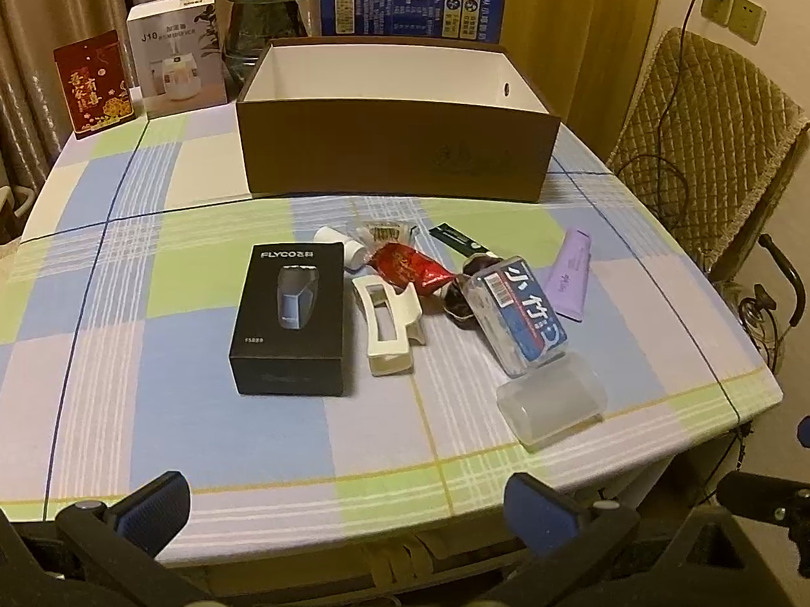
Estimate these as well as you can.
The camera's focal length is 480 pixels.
Side to side, the width of the black shaver box at (x=286, y=343) is about 0.078 metres.
The z-distance from the camera to the purple tube is 0.413 metres.
The distance between the camera and the brown cardboard box at (x=333, y=113) comes out to 0.432 metres.
